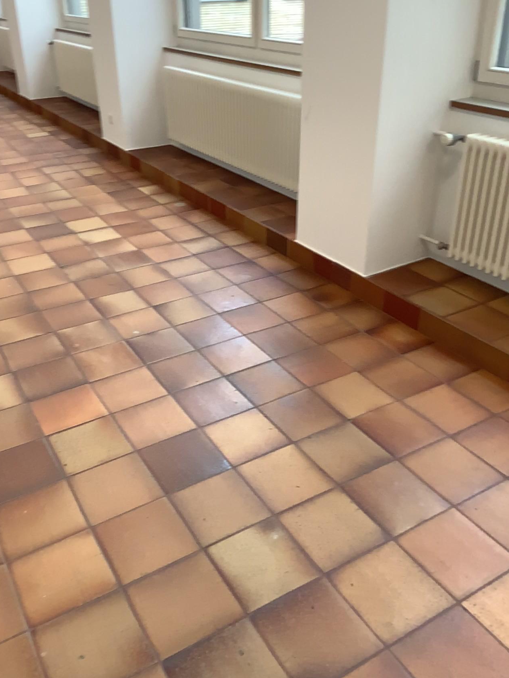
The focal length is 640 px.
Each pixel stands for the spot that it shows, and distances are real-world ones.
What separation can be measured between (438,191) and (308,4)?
1107 millimetres

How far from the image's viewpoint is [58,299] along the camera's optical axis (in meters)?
3.29

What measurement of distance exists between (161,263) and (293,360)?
1290 mm

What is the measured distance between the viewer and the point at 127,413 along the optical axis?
244 centimetres

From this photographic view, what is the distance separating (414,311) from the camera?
307cm

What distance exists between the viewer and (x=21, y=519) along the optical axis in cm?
197

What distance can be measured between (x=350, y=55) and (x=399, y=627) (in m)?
2.39

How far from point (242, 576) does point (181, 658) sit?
280 millimetres

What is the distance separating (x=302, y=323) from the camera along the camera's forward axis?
3066 mm

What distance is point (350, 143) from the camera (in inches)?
121

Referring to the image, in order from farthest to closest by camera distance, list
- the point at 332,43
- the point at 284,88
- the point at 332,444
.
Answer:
the point at 284,88 → the point at 332,43 → the point at 332,444

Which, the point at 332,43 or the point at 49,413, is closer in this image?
the point at 49,413

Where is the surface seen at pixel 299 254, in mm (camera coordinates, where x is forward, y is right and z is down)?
(3772, 266, -501)

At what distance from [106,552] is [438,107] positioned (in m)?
2.50

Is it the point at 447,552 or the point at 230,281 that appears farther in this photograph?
the point at 230,281

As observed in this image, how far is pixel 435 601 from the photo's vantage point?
1.73 m

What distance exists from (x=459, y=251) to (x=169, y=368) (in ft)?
5.02

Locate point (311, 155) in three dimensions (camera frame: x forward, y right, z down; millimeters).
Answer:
(3207, 289, -932)

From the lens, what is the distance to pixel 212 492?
2.08 metres

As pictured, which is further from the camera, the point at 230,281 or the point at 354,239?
the point at 230,281

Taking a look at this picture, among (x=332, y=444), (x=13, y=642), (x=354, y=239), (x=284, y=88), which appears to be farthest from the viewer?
(x=284, y=88)

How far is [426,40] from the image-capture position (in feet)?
9.32

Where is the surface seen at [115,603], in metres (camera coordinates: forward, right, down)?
(1.71, -0.37, 0.70)
